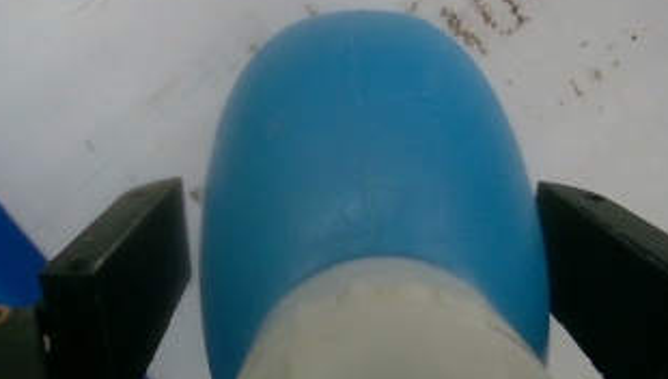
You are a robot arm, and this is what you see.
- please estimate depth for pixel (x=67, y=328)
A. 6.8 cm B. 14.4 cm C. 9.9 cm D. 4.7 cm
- A.
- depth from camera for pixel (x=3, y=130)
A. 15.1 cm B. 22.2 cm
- B.
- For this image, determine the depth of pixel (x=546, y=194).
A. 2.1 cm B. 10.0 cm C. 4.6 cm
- B.
